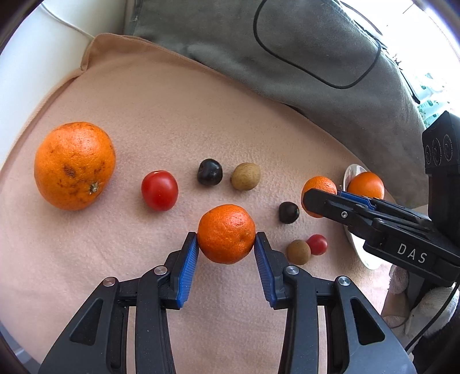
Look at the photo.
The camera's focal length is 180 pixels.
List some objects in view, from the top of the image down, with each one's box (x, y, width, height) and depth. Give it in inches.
black round fruit: [197, 159, 26, 27]; 6.1 in
brown longan fruit: [231, 163, 30, 28]; 6.4 in
white plate: [342, 164, 44, 106]; 8.0 in
red cherry tomato: [141, 170, 37, 41]; 5.0 in
black round fruit: [279, 201, 20, 23]; 6.8 in
red cherry tomato: [306, 234, 22, 21]; 6.8 in
brown longan fruit: [286, 239, 25, 26]; 6.4 in

